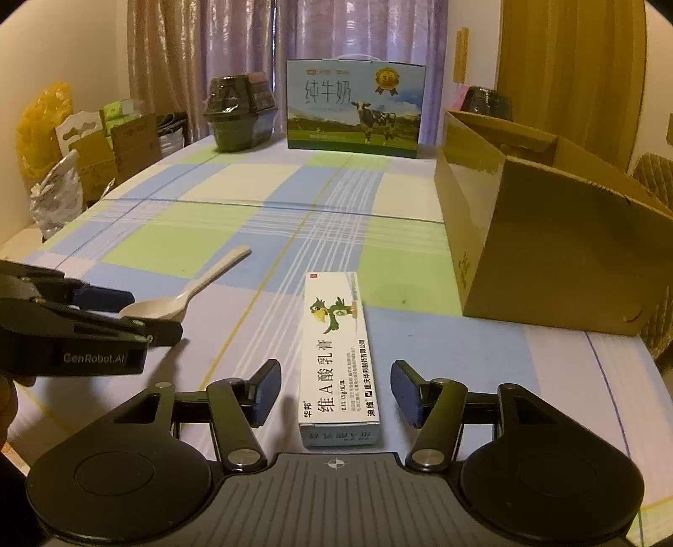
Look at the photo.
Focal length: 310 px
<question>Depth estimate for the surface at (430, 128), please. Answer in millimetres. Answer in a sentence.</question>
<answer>In camera coordinates, the surface at (430, 128) has a depth of 1338 mm.</answer>
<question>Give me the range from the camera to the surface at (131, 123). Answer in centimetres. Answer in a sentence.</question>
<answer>The surface at (131, 123) appears at a camera distance of 98.1 cm.</answer>
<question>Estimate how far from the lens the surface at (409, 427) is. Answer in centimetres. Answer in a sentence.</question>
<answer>From where the picture was taken, the surface at (409, 427) is about 16.4 cm away.</answer>
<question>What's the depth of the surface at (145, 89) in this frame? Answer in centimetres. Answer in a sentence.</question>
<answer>The z-distance from the camera to the surface at (145, 89) is 140.1 cm.</answer>
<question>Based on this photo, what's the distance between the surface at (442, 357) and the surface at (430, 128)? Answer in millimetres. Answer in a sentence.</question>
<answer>Going straight from the surface at (442, 357) to the surface at (430, 128) covers 1460 mm.</answer>
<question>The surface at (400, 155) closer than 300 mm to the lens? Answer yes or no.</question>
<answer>no</answer>
